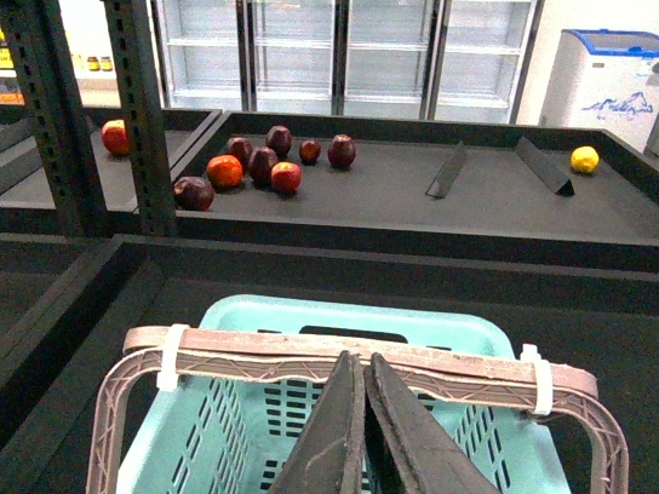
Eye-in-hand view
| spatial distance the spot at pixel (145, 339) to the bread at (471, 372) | Bread not visible |
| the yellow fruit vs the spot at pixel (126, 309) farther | The yellow fruit |
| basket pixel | (292, 320) |
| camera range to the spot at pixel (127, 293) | 70.9 centimeters |
